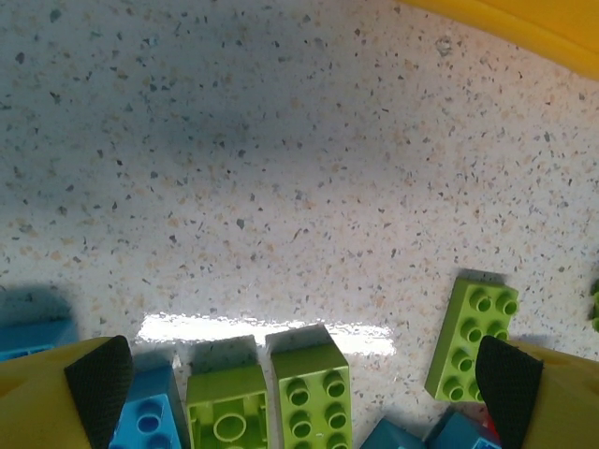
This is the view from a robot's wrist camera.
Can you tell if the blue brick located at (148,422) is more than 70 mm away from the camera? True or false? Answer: true
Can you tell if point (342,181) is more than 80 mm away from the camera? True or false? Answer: true
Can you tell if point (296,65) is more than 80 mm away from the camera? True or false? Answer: true
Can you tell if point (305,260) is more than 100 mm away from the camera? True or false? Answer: true
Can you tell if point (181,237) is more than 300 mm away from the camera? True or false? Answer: false
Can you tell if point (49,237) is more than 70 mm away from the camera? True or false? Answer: true
